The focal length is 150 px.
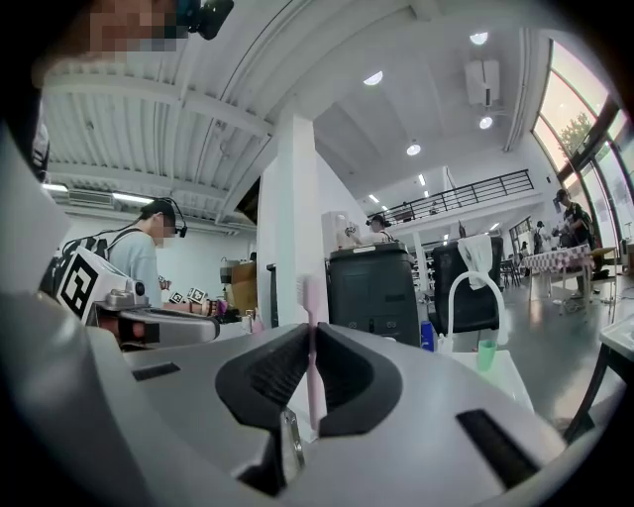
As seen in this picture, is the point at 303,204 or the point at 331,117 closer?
the point at 303,204

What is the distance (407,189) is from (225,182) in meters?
6.53

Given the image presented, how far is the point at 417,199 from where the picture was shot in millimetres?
5435

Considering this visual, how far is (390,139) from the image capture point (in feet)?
13.45

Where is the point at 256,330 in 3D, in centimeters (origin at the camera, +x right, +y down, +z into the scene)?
(-41.4, 54.1, 90.8)

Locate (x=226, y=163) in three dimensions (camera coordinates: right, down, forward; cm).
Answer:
(-140.6, -135.0, 192.5)

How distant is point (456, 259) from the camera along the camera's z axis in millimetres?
707

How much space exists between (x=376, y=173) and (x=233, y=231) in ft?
19.13

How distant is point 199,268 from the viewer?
3299 mm

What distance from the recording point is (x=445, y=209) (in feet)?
14.33

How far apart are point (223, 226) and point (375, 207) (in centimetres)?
629.0

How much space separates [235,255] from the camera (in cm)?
395.4

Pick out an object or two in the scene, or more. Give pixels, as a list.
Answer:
- pink toothbrush [313, 382]

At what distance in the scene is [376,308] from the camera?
32.25 inches

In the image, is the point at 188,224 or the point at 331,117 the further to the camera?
the point at 331,117

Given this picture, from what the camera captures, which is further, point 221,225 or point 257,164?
point 221,225

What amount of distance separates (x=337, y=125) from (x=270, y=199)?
385.3cm

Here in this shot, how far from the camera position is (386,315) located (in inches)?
31.09
